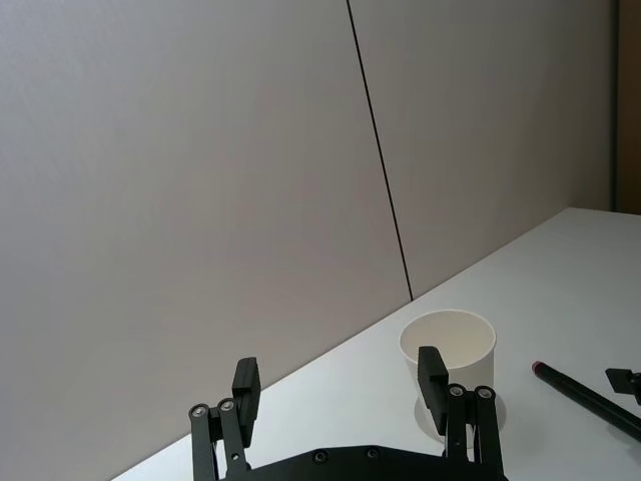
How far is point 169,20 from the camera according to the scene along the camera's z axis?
1.316 ft

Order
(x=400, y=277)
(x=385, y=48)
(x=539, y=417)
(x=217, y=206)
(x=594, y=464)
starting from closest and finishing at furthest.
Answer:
(x=594, y=464) → (x=539, y=417) → (x=217, y=206) → (x=385, y=48) → (x=400, y=277)

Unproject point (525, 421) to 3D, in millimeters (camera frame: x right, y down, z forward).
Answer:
(200, 184, 385)

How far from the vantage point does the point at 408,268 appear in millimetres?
622

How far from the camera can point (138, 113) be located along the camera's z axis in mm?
404

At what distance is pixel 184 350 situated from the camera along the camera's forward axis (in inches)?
18.64

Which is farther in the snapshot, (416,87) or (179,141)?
(416,87)

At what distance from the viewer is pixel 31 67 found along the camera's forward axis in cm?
35.5

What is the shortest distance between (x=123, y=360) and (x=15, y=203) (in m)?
0.196

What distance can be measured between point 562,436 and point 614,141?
27.73 inches

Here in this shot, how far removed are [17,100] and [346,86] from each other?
35.3cm

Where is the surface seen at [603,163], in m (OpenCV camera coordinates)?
(0.588, -0.148, 0.816)

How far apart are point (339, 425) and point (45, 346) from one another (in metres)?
0.321

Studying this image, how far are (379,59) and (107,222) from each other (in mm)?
392

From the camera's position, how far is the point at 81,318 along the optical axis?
0.412m

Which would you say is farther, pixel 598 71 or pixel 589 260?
pixel 598 71

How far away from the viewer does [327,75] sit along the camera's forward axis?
0.497 m

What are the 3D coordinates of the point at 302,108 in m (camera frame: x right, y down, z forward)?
(-0.024, -0.156, 0.490)

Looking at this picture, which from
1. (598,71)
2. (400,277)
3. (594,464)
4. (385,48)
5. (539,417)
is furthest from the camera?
(598,71)

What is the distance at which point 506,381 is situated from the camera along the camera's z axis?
434mm

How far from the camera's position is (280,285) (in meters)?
0.520

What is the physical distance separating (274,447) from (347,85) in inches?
17.45

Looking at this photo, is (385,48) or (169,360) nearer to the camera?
(169,360)
